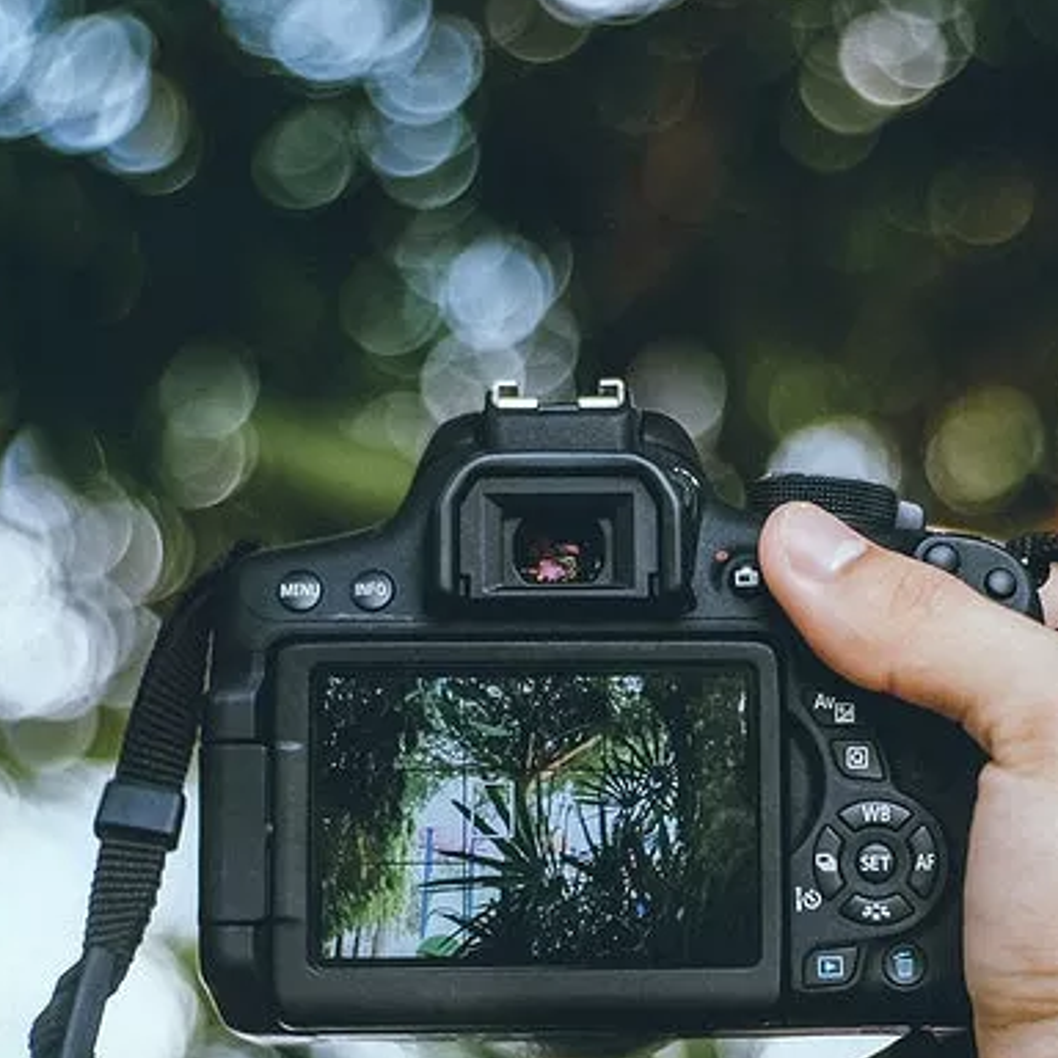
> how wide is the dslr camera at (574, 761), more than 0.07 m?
yep
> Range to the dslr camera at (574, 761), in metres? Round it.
0.44
